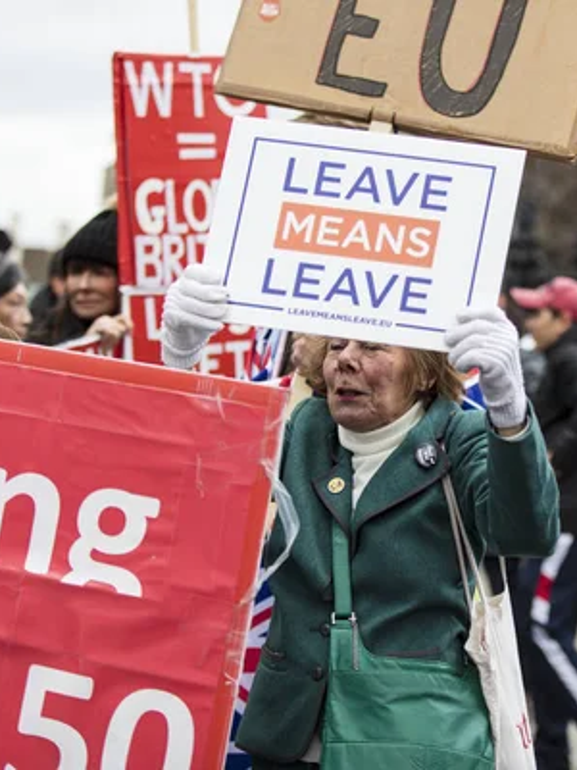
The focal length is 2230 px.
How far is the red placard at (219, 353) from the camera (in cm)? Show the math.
Endpoints: (124, 311), (255, 333)
Physical size ≈ 39.2 cm
Size in pixels = √((255 − 124)² + (333 − 311)²) = 133 px
Depth = focal length × physical size / size in pixels = 2230 × 39.2 / 133 = 657.3 cm
